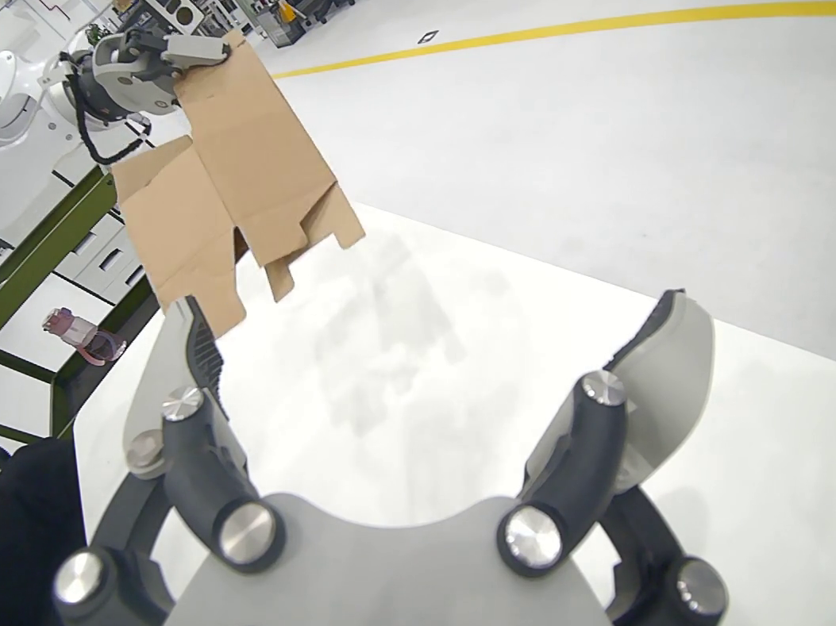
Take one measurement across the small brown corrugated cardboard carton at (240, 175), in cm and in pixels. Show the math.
Real size ≈ 15.5 cm
Edges: (134, 245), (306, 133)
Size in pixels = √((306 − 134)² + (245 − 133)²) = 205 px
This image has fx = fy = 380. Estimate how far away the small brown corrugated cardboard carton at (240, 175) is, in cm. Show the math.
Depth = focal length × real size / size in pixels = 380 × 15.5 / 205 = 28.7 cm
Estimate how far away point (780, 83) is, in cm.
100.6
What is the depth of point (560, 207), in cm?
116.4
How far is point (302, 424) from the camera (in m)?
0.395
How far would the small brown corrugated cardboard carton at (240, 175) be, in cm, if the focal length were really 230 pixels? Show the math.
Depth = focal length × real size / size in pixels = 230 × 15.5 / 205 = 17.4 cm
